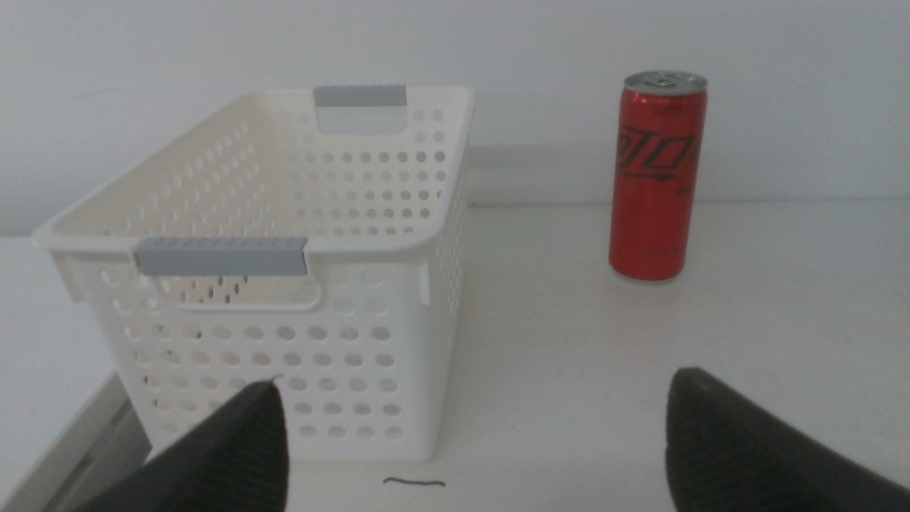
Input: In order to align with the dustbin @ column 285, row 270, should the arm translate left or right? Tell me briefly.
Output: Left for the dustbin @ column 285, row 270.
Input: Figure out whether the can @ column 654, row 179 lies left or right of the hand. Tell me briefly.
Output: Right, I think.
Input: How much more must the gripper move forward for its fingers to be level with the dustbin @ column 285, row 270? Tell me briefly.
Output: Approximately 13.9cm.
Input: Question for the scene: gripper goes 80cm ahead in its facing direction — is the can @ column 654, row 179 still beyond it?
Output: Nope
